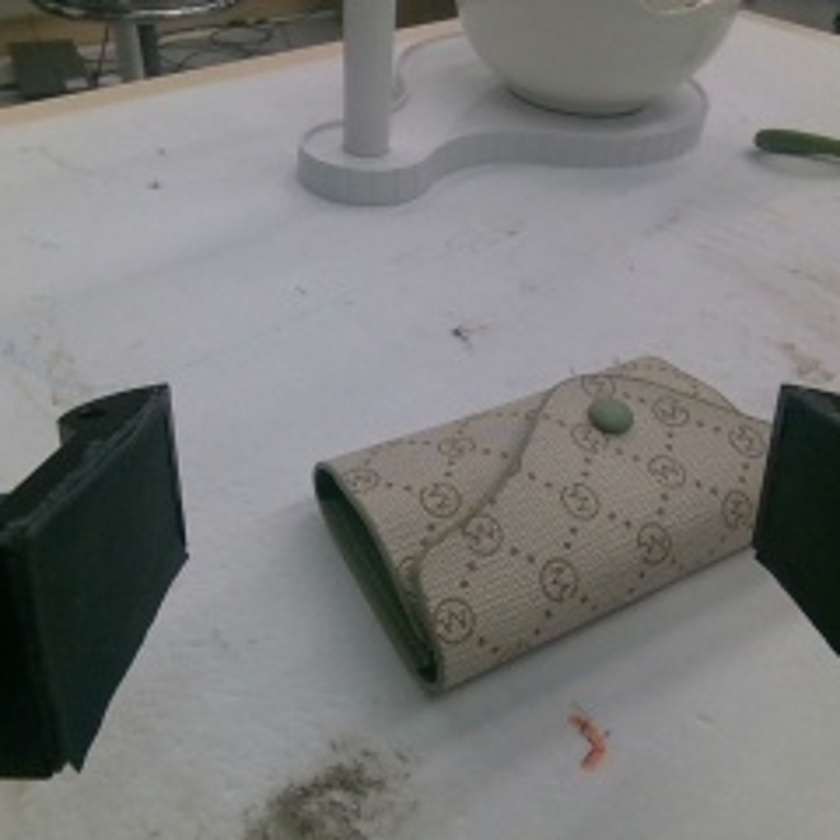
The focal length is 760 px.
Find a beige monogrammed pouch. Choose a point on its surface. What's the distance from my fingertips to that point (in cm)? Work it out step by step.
Where the fingertips would meet: at (467, 470), depth ≈ 11.4 cm
Beige monogrammed pouch: at (519, 516), depth ≈ 15.7 cm
Ahead = object depth − fingertip depth = 15.7 − 11.4 = 4.3 cm
Right of the fingertips ≈ 1.5 cm
Down from the fingertips ≈ 1.2 cm
Total distance = √(ahead² + right² + down²) = √(4.3² + 1.5² + 1.2²) = 4.7 cm
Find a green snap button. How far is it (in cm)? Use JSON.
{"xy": [610, 414], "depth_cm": 17.8}
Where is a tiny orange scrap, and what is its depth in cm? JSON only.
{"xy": [579, 719], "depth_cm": 15.7}
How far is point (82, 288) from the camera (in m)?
0.261
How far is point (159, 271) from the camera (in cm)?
27.3
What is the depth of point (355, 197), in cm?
31.9
